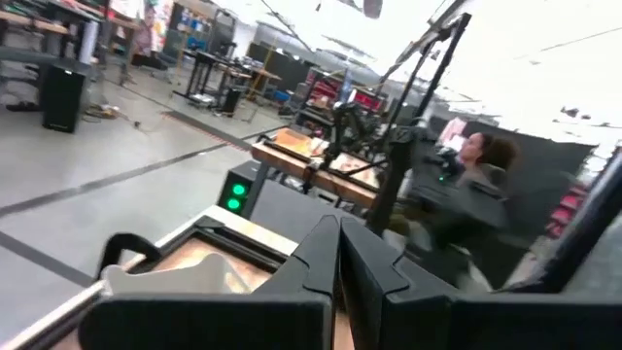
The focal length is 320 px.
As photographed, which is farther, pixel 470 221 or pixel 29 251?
pixel 29 251

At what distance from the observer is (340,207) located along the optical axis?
175.2 centimetres

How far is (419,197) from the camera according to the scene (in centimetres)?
45.0

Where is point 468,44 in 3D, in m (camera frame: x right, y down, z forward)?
(2.176, -1.858, 4.354)

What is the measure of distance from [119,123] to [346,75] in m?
3.288

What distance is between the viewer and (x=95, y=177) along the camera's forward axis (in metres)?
2.441

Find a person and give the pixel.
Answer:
(478,155)

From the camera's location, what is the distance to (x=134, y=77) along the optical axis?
18.960ft

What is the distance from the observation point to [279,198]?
5.587ft

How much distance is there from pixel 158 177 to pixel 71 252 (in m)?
1.286

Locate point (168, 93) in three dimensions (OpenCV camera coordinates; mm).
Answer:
(-2654, -1538, 5758)

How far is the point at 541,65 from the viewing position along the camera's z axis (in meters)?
4.044

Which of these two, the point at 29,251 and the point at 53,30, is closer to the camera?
the point at 29,251

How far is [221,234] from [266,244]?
11.6 centimetres

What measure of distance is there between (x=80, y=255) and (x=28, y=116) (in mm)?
2166

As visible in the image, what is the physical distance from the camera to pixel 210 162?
3683mm

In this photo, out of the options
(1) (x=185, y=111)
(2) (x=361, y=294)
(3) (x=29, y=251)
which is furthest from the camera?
(1) (x=185, y=111)

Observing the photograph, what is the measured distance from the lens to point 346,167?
2.012m
